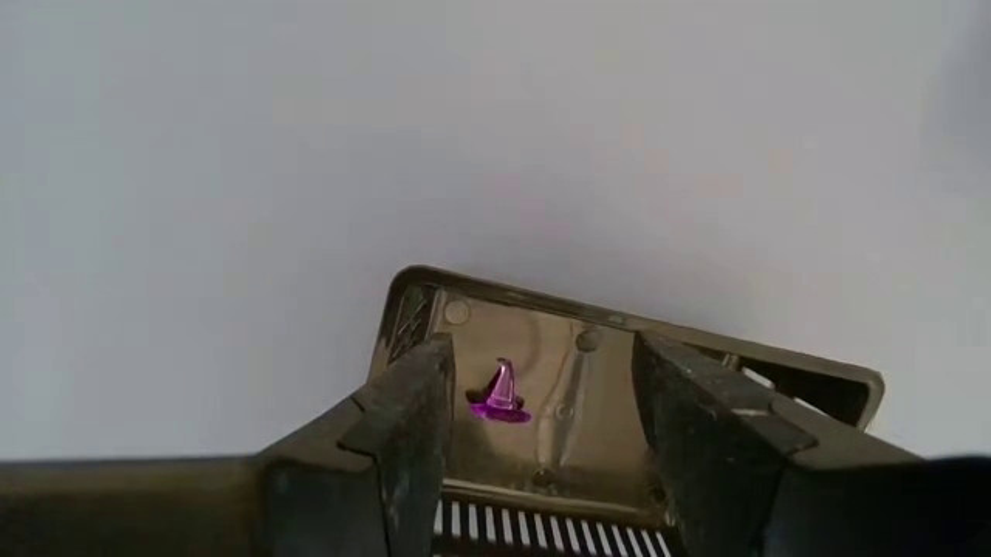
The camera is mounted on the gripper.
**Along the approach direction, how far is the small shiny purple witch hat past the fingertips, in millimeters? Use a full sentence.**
Along where the gripper points, the separation between its tips and the small shiny purple witch hat is 64 mm.

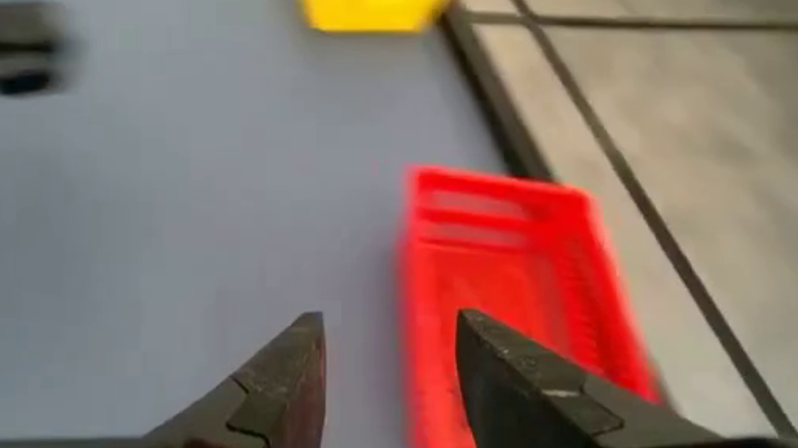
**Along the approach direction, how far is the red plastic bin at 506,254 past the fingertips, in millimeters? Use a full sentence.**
Along where the gripper points, the separation between its tips and the red plastic bin is 209 mm.

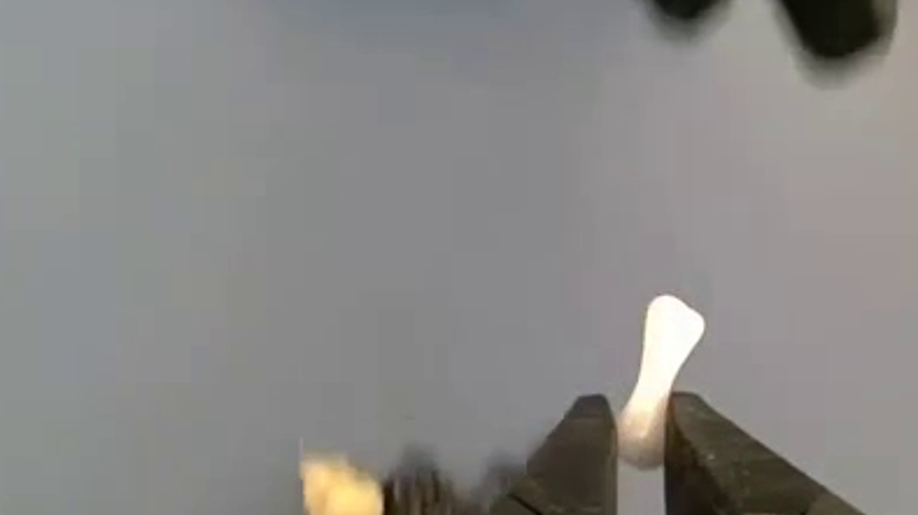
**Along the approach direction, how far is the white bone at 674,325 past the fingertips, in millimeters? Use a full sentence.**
Along where the gripper points, the separation between its tips and the white bone at 674,325 is 10 mm.

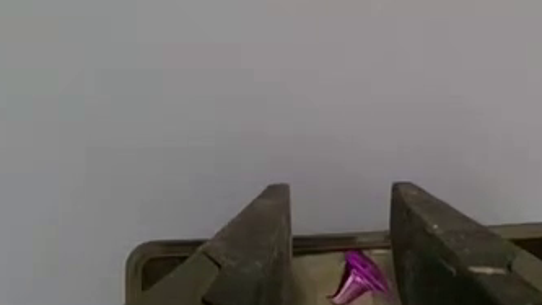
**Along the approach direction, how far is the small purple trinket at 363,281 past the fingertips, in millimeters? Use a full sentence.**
Along where the gripper points, the separation between its tips and the small purple trinket at 363,281 is 75 mm.

